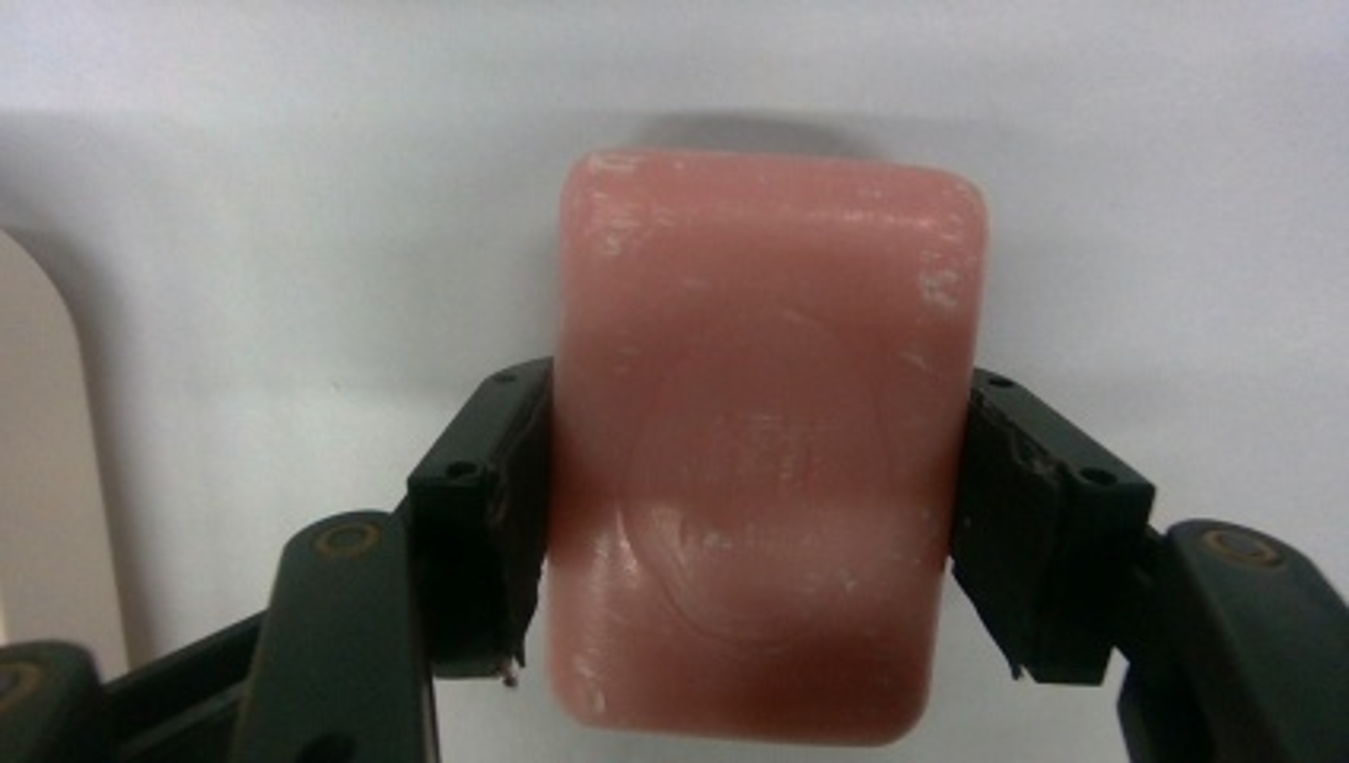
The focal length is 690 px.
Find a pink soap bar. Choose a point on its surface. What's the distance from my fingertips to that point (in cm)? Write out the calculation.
Where the fingertips would meet: pixel (728, 421), depth ~ 11.2 cm
Pink soap bar: pixel (774, 274), depth ~ 7.1 cm
Forward = object depth - fingertip depth = 7.1 - 11.2 = -4.1 cm
Right of the fingertips ~ 0.2 cm
Down from the fingertips ~ -1.7 cm
Distance = sqrt(forward**2 + right**2 + down**2) = sqrt((-4.1)**2 + 0.2**2 + (-1.7)**2) = 4.4 cm
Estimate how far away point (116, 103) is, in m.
0.104
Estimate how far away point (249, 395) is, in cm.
11.2
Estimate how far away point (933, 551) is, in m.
0.078
